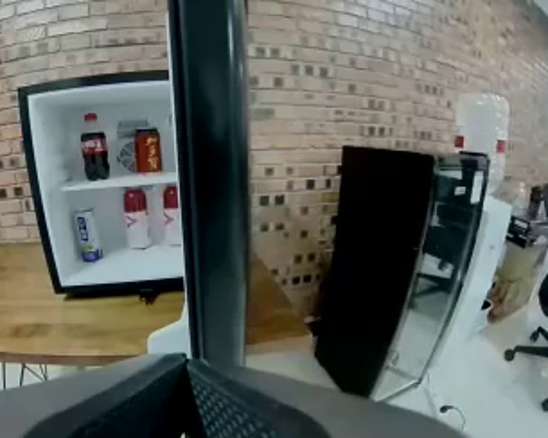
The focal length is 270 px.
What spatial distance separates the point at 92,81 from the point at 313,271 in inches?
50.39

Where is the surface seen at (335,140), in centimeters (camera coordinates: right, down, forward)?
(28.5, -35.0, 125.0)

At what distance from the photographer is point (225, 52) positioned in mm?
112

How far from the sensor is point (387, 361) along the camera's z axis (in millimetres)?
962

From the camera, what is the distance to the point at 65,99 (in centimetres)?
41.9

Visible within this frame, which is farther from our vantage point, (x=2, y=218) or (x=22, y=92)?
(x=2, y=218)

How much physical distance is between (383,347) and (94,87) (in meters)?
1.170

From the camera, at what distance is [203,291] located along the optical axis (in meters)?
0.145

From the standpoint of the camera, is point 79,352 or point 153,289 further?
point 153,289

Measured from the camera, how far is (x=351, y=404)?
0.075 m

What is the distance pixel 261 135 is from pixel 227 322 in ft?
3.386

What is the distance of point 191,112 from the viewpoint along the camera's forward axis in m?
0.117

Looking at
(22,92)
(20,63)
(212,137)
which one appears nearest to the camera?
(212,137)

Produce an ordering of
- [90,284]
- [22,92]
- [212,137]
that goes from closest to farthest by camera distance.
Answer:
[212,137] → [22,92] → [90,284]

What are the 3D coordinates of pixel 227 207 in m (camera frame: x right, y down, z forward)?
(-0.023, -0.006, 0.134)

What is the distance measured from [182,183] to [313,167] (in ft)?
3.799

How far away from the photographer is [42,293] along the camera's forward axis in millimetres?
501

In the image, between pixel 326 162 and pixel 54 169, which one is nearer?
pixel 54 169

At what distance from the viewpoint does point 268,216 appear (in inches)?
48.38

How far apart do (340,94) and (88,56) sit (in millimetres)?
1052

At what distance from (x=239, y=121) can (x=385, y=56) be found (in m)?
1.450

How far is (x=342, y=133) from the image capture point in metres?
1.254

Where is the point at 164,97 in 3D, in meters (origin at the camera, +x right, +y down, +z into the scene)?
(-0.248, -0.295, 0.577)
